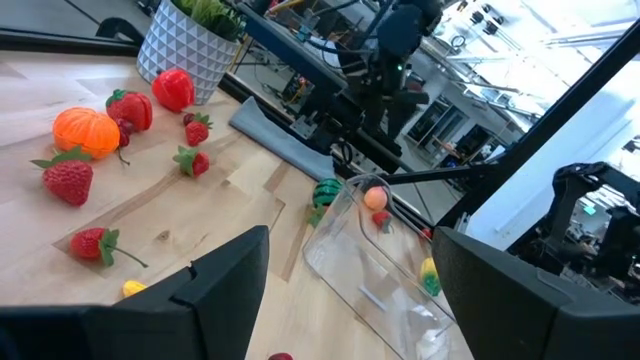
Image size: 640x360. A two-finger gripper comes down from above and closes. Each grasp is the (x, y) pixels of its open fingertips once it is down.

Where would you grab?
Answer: [[33, 125], [130, 151]]

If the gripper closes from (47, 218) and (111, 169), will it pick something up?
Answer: Yes

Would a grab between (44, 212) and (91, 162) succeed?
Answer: Yes

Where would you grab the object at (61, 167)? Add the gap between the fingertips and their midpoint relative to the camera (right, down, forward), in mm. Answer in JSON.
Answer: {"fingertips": [[44, 213], [90, 161]], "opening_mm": 64, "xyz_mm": [-182, 1, 231]}

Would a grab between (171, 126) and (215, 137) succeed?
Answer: Yes

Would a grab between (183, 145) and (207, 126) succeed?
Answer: No

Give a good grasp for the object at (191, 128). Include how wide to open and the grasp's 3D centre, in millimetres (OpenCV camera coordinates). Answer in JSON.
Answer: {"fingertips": [[181, 119], [210, 150]], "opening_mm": 56, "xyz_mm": [-147, -56, 373]}

